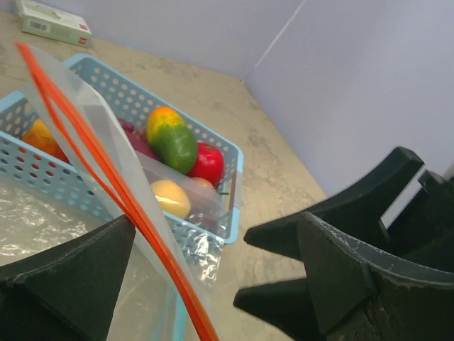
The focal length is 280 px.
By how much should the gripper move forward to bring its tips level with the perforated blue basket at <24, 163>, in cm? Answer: 11.3 centimetres
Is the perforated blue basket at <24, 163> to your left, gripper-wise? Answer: Yes
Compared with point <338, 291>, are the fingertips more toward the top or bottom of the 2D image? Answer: Top
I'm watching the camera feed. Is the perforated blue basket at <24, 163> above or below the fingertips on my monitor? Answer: Above
